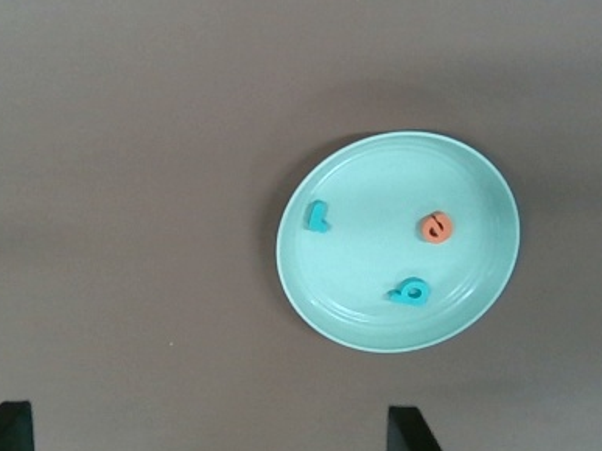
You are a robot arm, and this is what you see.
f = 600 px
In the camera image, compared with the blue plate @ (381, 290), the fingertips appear lower.
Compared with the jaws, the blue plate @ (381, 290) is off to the right.
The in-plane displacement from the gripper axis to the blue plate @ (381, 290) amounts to 12 cm to the right and 6 cm down.
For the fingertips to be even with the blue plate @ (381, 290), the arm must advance 36 cm.
